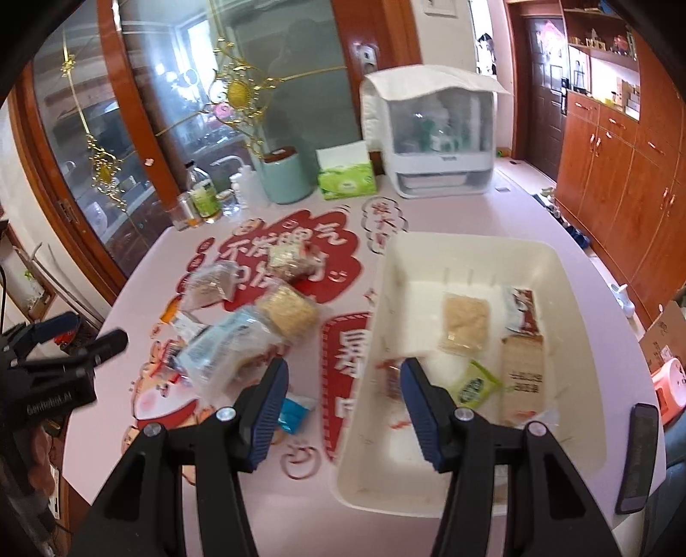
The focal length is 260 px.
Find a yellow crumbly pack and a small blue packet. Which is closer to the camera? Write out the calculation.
Yellow crumbly pack: pixel (290, 315), depth ≈ 35.2 cm
Small blue packet: pixel (294, 411), depth ≈ 27.2 cm
Compare the depths: 27.2 < 35.2
Closer: small blue packet
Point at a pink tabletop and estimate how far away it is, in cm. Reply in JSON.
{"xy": [493, 206], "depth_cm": 49.6}
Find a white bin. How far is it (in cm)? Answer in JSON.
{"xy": [472, 242], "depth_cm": 31.2}
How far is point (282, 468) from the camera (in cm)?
24.1
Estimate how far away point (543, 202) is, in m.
1.599
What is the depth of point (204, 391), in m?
0.289
